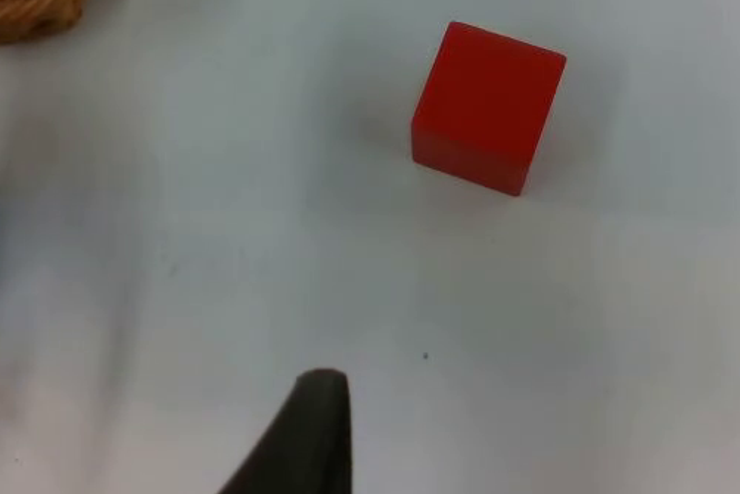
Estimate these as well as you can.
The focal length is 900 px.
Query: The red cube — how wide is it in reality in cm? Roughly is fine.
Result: 5 centimeters.
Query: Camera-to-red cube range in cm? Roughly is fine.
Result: 34 centimeters.
